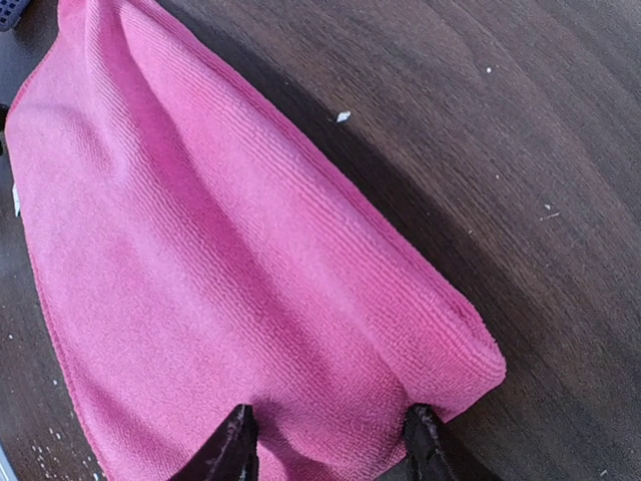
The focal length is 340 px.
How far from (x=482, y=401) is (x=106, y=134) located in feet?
0.561

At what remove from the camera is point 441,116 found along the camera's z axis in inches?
3.98

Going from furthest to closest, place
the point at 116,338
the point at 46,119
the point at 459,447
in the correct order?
the point at 46,119 > the point at 116,338 > the point at 459,447

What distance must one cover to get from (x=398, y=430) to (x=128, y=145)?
133mm

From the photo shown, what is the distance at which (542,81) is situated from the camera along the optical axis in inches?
3.62

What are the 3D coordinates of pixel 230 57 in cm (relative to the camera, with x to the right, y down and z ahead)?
(-4.0, -7.6, 12.6)

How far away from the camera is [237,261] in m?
0.100

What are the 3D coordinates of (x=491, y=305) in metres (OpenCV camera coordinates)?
(0.050, 0.020, 0.093)

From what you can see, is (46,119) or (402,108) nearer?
(402,108)

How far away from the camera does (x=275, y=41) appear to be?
12.0 cm

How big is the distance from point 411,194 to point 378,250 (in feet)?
0.095

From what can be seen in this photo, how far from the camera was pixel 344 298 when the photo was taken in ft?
0.282

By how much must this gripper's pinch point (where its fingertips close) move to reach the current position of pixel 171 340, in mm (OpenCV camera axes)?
(-54, -20, 13)

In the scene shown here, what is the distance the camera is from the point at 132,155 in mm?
109

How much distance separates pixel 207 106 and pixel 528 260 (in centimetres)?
11.3

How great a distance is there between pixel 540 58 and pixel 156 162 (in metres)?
0.142

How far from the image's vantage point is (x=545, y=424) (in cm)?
8.3

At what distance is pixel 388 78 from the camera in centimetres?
10.7

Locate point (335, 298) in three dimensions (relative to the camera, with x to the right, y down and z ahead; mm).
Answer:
(2, 16, 88)

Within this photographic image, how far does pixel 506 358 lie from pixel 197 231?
0.341 ft

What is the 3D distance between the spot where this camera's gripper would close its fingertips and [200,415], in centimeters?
4.5

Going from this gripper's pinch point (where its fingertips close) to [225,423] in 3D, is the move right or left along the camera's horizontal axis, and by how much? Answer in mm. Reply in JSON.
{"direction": "left", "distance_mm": 28}

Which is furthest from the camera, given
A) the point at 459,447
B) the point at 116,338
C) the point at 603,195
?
the point at 116,338

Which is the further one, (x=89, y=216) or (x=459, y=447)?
(x=89, y=216)

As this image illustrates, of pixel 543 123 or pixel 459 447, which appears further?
pixel 543 123

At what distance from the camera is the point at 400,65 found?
0.106 m

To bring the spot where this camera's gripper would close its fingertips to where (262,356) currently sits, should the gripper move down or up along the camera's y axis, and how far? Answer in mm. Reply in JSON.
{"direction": "up", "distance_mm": 21}
